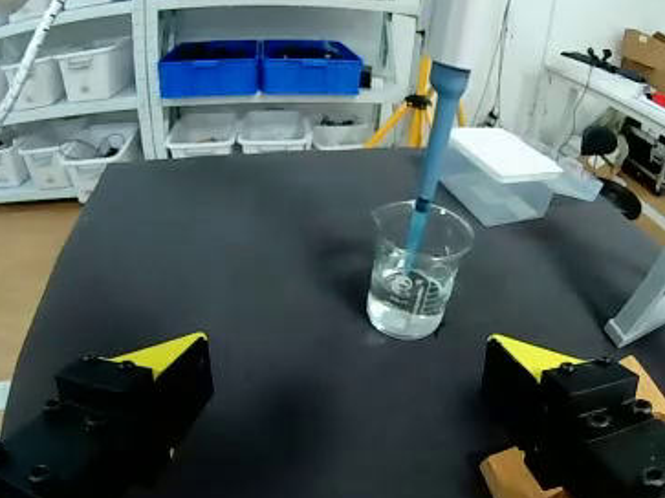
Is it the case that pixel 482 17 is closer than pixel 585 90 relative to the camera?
Yes

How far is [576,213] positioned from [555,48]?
2.52 m

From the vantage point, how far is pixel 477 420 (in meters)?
0.22

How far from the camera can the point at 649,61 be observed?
6.456 ft

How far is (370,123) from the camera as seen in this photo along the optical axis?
2.09 metres

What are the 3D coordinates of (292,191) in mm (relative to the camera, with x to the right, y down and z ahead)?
(-46, -65, 431)

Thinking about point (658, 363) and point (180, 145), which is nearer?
point (658, 363)

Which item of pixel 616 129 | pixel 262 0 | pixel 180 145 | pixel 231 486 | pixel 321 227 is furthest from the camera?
pixel 616 129

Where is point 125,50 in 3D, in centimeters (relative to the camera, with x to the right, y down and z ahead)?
(-96.0, -86.7, 140.3)

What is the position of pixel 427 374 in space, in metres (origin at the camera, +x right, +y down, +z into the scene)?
(0.064, 0.087, 0.250)

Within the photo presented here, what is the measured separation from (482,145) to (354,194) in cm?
16.1

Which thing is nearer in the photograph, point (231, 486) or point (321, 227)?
point (231, 486)

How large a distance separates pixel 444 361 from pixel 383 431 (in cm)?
7.2

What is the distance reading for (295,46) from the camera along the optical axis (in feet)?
5.97

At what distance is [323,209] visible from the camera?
0.41 m

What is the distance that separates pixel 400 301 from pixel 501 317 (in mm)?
103

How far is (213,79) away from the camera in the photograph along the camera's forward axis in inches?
54.39

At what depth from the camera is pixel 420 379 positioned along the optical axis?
246mm

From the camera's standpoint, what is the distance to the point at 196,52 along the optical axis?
170.6 centimetres

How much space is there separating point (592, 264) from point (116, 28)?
7.092ft

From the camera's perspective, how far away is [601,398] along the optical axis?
69 millimetres

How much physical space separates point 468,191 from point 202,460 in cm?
37.2

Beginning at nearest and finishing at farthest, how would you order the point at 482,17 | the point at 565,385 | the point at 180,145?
the point at 565,385, the point at 482,17, the point at 180,145
